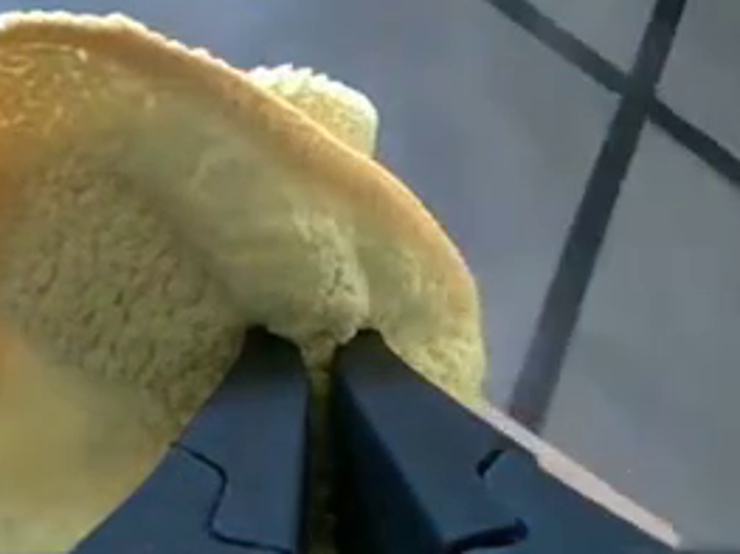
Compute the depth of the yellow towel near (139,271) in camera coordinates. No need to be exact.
4 in
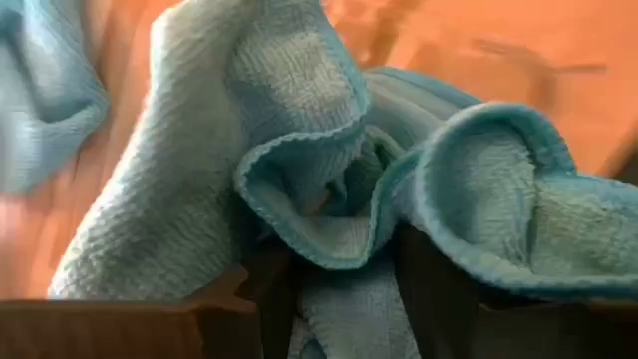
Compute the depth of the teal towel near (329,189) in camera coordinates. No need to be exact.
4 in
